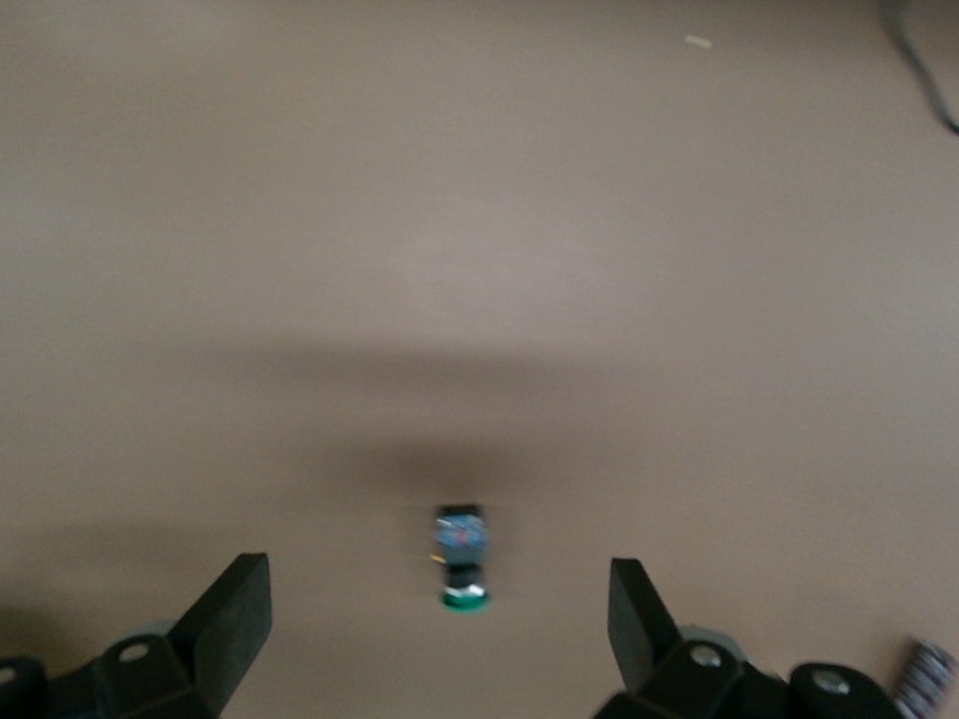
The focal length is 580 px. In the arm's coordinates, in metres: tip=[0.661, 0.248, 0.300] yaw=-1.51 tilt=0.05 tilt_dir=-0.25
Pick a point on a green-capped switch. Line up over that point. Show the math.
Green-capped switch: at (463, 557)
Spot straight below the gripper: (460, 412)
Error right in the image ≈ 0.001 m
Error up in the image ≈ -0.111 m
Image right, in the arm's axes = (cos(yaw), sin(yaw)) = (cos(-1.51), sin(-1.51)) = (0.061, -0.998)
Image up, in the arm's axes = (-sin(yaw), cos(yaw)) = (0.998, 0.061)
Move = error right × image right + error up × image up = 0.001 × (0.061, -0.998) + (-0.111) × (0.998, 0.061) = (-0.111, -0.008) m
Target = tip + move = (0.661, 0.248) + (-0.111, -0.008) = (0.550, 0.240) m
Distance to move = √((-0.111)² + (-0.008)²) = 0.111 m
Lined up to begin with (within 0.02 m)? 0.111 ≥ 0.02, so no
